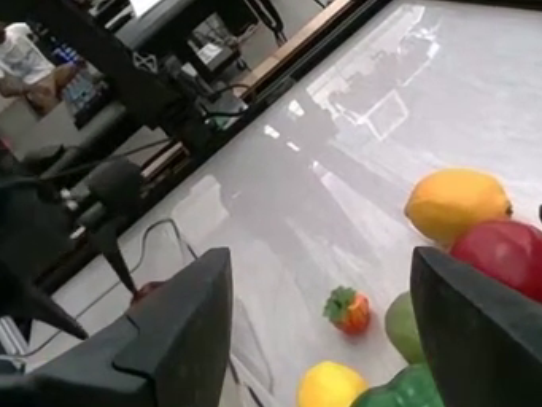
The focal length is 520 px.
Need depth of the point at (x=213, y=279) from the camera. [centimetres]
approx. 8.9 centimeters
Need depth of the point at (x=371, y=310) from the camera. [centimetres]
approx. 40.7 centimeters
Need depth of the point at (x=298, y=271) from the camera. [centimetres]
approx. 49.2 centimeters
